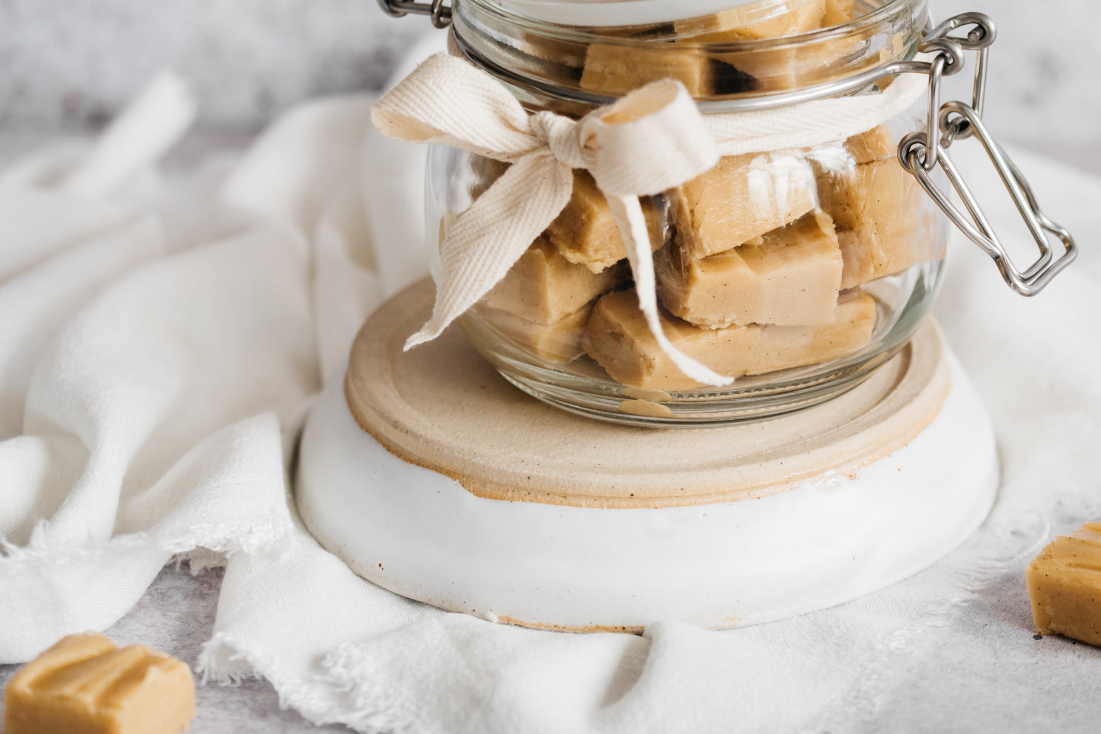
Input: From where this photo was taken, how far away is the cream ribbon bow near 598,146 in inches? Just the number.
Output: 16.7
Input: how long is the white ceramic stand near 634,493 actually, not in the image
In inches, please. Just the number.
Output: 5.8
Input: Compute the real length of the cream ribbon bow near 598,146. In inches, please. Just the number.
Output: 4.2
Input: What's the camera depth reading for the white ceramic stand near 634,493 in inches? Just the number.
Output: 17.7
